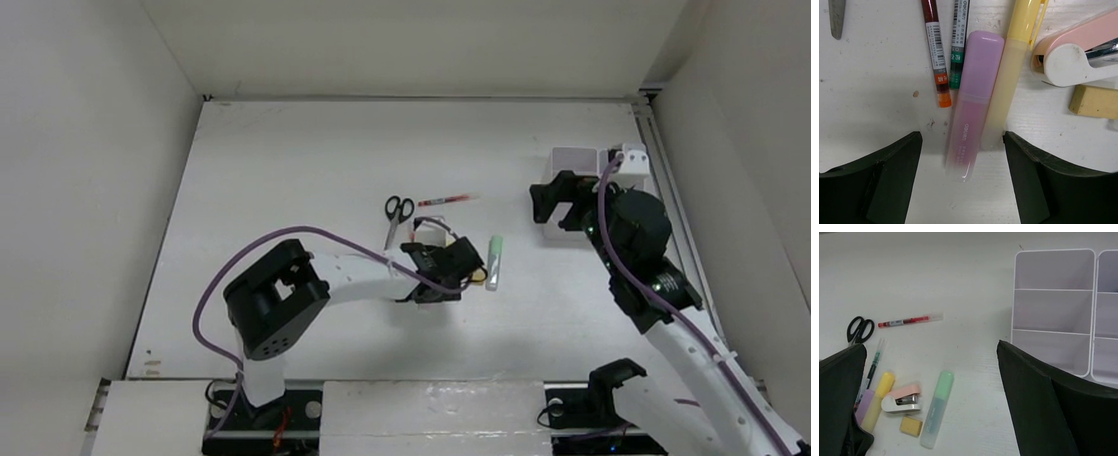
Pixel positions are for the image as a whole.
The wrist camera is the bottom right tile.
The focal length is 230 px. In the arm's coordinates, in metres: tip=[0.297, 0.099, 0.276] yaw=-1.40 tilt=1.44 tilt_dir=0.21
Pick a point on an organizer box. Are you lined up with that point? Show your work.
Organizer box: pixel (1051, 310)
Going straight down, the gripper lands at: (983, 413)
Offset right in the picture ≈ 0.122 m
Offset up in the picture ≈ 0.120 m
Picture right, in the arm's axes = (cos(yaw), sin(yaw)) = (cos(-1.40), sin(-1.40)) = (0.170, -0.985)
Picture up, in the arm's axes = (-sin(yaw), cos(yaw)) = (0.985, 0.170)
Move = offset right * picture right + offset up * picture up = 0.122 * (0.170, -0.985) + 0.120 * (0.985, 0.170) = (0.139, -0.100) m
New position = tip + move = (0.297, 0.099) + (0.139, -0.100) = (0.436, -0.001) m
Length of the move = sqrt(0.139^2 + (-0.100)^2) = 0.171 m
Lined up (within 0.02 m)? 0.171 >= 0.02, so no
